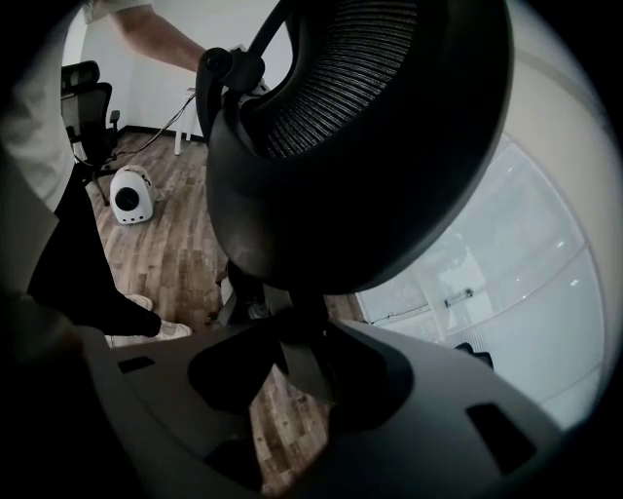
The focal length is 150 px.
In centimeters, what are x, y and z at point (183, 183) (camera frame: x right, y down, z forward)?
(-130.6, -67.3, 118.6)

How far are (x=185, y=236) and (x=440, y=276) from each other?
2195mm

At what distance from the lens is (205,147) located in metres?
1.678

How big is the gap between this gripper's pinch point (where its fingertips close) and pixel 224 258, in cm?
120.2

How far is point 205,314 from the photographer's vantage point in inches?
31.87

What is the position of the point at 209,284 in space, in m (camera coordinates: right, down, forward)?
(-0.712, 0.258, 0.928)

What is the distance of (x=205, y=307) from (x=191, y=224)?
71.2 cm

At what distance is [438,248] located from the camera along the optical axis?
1.096m

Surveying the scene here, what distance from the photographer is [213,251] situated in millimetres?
1072

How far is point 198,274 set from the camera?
910mm

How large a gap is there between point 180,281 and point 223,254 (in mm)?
389

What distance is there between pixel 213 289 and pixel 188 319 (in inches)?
10.43

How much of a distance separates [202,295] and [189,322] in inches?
7.84

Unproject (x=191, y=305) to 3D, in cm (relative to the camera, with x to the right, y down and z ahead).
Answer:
(-77.2, 37.7, 78.0)

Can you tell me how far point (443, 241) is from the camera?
106.7 centimetres

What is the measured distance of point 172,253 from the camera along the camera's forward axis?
2.803ft

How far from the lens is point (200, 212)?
45.62 inches

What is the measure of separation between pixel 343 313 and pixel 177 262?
61.46 inches

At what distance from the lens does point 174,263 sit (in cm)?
83.5
